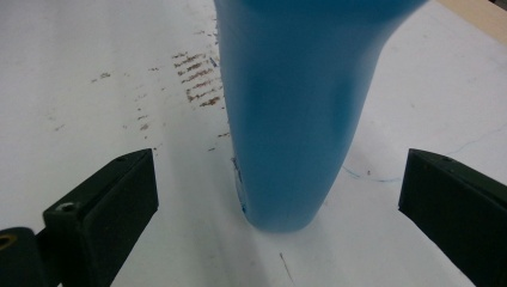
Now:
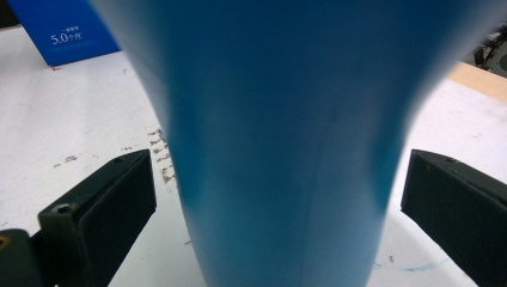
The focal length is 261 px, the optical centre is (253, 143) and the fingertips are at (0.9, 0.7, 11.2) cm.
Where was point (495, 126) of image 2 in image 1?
[492, 72]
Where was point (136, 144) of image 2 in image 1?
[162, 65]
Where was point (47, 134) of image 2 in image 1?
[79, 51]
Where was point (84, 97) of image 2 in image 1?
[107, 15]
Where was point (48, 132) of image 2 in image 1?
[79, 48]
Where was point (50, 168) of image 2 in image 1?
[89, 82]
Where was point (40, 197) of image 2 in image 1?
[85, 107]
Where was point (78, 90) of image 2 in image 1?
[99, 7]
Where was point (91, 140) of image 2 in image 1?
[120, 59]
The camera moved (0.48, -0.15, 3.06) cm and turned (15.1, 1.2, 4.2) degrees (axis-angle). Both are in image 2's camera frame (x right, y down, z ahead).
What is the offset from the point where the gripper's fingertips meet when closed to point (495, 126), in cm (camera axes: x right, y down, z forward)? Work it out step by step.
Match in image 1: (492, 72)
Lens distortion: small
Without the rotation = (492, 72) rotated by (-15.1, -1.2, -4.2) degrees = (469, 127)
Disparity in x = 469 - 495 = -26 px
Pixels from centre = 469 - 253 = 216 px
Depth = (focal length · move right - pixels from centre · move ahead) / disparity = (261 · 0.48 - 216 · 3.06) / (-26) = (125.28 - 660.96) / (-26) = -535.68 / (-26) = 20.6 cm
Right of the camera ≈ 19.3 cm
Down from the camera ≈ -1.3 cm
From the fingertips = (right, down, depth) - fingertips = (19.3, -1.3, 20.6) - (0.9, 0.7, 11.2) = (18.4, -2.0, 9.4) cm
Is that point where the fingertips would close? no
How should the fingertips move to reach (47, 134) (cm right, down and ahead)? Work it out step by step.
Match in image 1: (79, 51)
Lens distortion: small
Without the rotation = (79, 51) rotated by (-15.1, -1.2, -4.2) degrees = (76, 135)
Disparity in x = 76 - 47 = 29 px
Pixels from centre = 76 - 253 = -177 px
Depth = (focal length · move right - pixels from centre · move ahead) / disparity = (261 · 0.48 - (-177) · 3.06) / 29 = (125.28 - (-541.62)) / 29 = 666.9 / 29 = 23.0 cm
Right of the camera ≈ -18.4 cm
Down from the camera ≈ -0.8 cm
From the fingertips = (right, down, depth) - fingertips = (-18.4, -0.8, 23.0) - (0.9, 0.7, 11.2) = (-19.3, -1.5, 11.8) cm
Is that point where the fingertips would close? no
